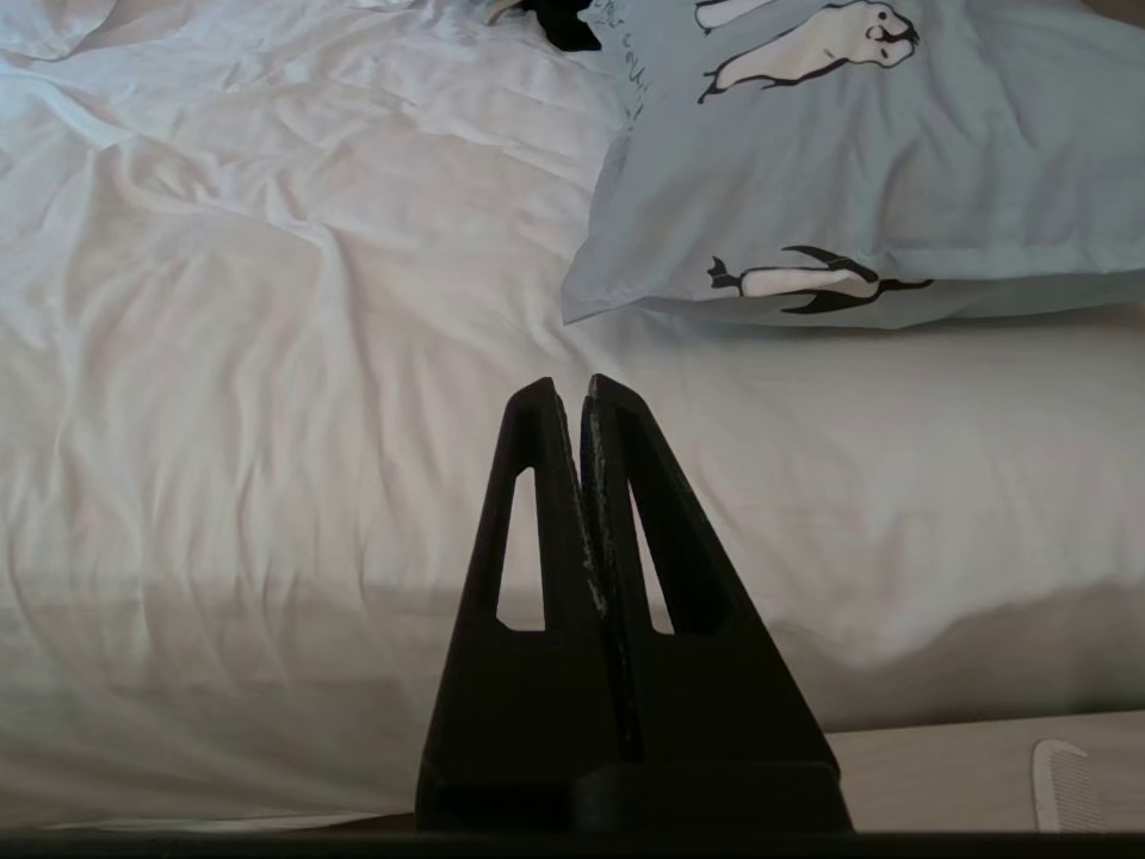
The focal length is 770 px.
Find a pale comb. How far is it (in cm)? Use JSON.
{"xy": [1065, 782], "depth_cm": 34.1}
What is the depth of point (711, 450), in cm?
40.0
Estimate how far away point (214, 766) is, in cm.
43.3
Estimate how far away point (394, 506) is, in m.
0.376
